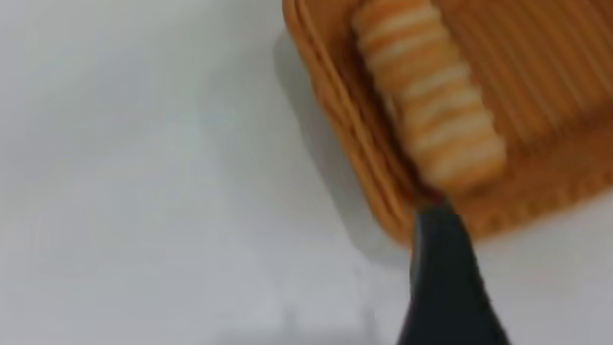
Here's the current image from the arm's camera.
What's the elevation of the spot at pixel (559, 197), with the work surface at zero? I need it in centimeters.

8.6 cm

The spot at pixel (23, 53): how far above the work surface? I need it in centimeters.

0.0 cm

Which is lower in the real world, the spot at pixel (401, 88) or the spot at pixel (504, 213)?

the spot at pixel (401, 88)

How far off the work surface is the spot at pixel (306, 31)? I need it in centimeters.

8.9 cm

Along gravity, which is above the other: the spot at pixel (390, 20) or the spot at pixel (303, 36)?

the spot at pixel (303, 36)

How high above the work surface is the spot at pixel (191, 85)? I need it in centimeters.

0.0 cm

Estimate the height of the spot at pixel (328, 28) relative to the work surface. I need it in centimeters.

3.5 cm

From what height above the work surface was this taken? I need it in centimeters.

46.2 cm

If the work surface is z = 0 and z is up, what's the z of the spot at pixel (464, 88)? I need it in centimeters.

5.6 cm

